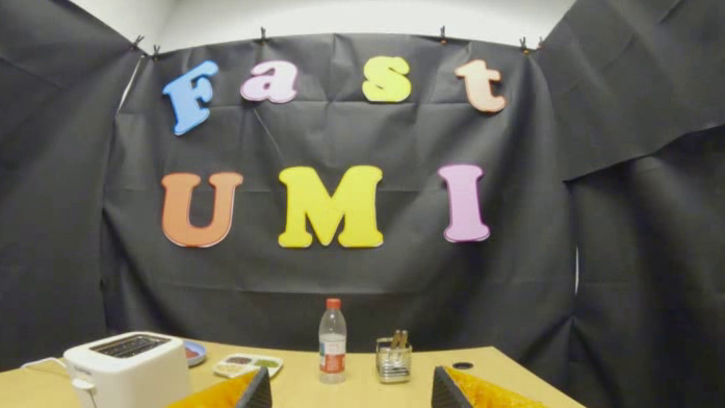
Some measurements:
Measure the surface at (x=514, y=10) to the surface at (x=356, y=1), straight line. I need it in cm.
about 92.7 centimetres
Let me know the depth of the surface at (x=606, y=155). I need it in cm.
about 83.5 centimetres
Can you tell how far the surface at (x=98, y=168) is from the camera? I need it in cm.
about 99.4 centimetres
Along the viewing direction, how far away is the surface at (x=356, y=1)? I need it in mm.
about 1538 millimetres
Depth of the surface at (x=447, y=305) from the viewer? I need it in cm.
about 106.5 centimetres
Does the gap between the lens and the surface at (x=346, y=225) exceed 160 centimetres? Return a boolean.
false
